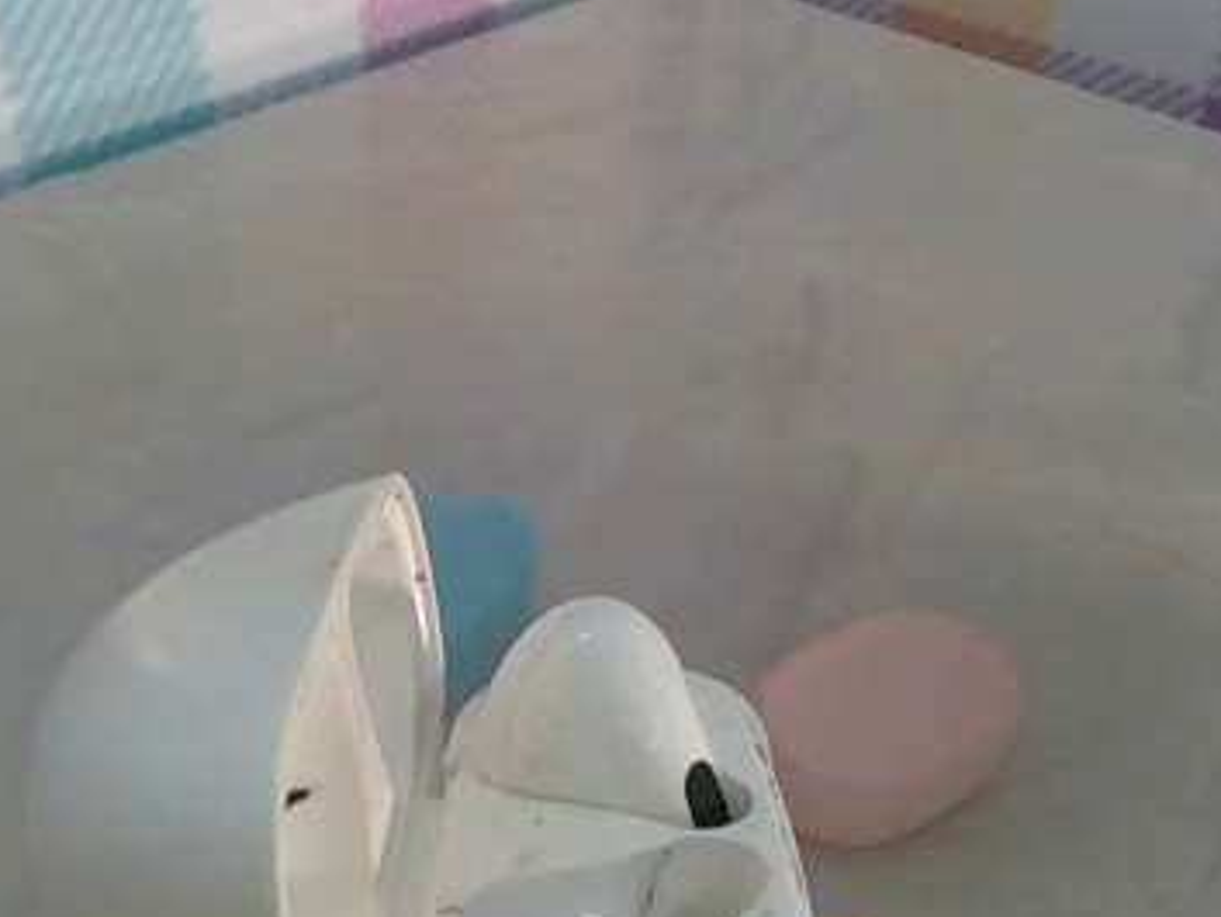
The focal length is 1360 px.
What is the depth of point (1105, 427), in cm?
40.3
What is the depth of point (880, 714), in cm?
27.7
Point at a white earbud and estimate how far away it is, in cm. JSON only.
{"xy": [586, 721], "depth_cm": 7.8}
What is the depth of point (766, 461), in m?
0.38
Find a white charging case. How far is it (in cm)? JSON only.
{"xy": [240, 821], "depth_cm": 5.5}
